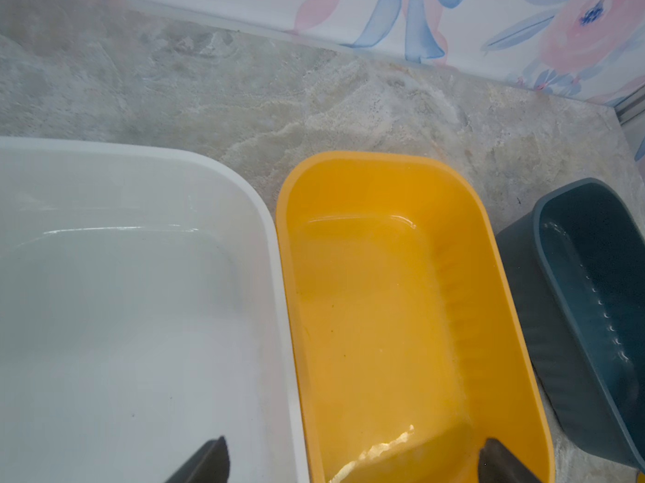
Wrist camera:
Does hugging the right side of the frame give more or less clearance from the white tub at (60, 186) than hugging the left side? -> more
Moving the white tub at (60, 186) which way, left or right, would make it less off-centre in the picture? -> right
